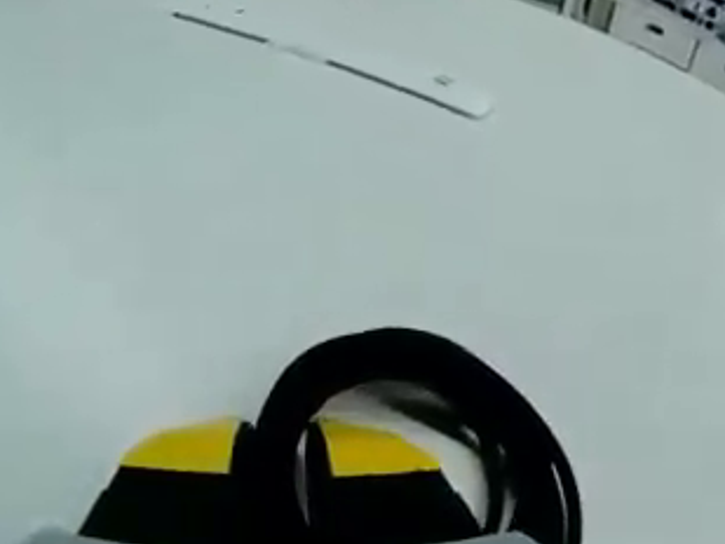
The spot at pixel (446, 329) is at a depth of 0.181 meters.
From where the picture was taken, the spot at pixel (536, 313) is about 0.197 meters away.
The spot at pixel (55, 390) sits 0.126 meters from the camera.
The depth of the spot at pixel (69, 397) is 0.127 meters.
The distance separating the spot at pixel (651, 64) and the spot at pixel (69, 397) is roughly 0.865 meters.
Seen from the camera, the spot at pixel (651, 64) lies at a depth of 0.667 meters.
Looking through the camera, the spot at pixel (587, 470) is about 0.146 meters away.
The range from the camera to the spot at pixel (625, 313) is 0.207 meters.
